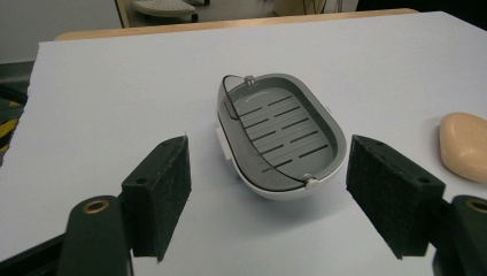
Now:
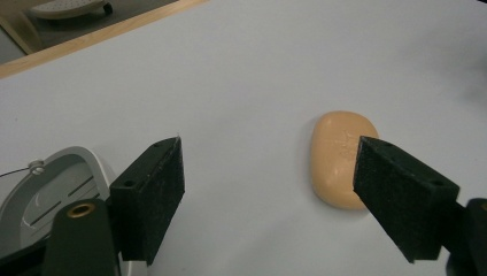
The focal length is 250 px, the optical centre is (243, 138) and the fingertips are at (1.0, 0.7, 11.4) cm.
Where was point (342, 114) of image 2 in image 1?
[466, 115]
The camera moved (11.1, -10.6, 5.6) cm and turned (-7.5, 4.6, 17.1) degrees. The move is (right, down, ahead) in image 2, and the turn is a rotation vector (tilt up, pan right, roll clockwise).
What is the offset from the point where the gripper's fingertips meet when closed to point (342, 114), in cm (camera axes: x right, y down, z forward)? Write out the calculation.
Same point in image 1: (466, 115)
Lens distortion: small
Corrected for the turn = (466, 115) rotated by (7.5, -4.6, -17.1) degrees = (419, 24)
Shift in y = 24 − 114 = -90 px
Pixels from centre = 24 − 138 = -114 px
Depth = (focal length × move down − pixels from centre × move ahead) / shift = (250 × (-10.6) − (-114) × 5.6) / (-90) = (-2650 − (-638.4)) / (-90) = -2011.6 / (-90) = 22.4 cm
Right of the camera = (x − centre x) × depth / focal length = (342 − 243) × 22.4 / 250 = 8.9 cm
Down from the camera = (y − centre y) × depth / focal length = (114 − 138) × 22.4 / 250 = -2.2 cm
From the fingertips = (right, down, depth) − fingertips = (8.9, -2.2, 22.4) − (1.0, 0.7, 11.4) = (7.9, -2.9, 11.0) cm
Between the fingers? no
